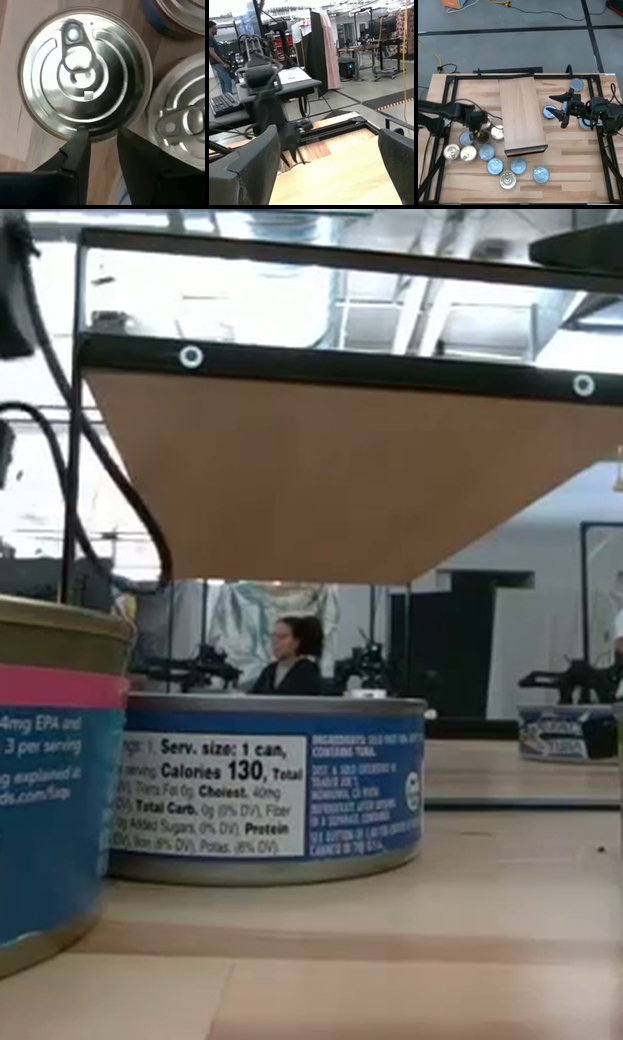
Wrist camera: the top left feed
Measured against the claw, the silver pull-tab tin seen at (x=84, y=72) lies left.
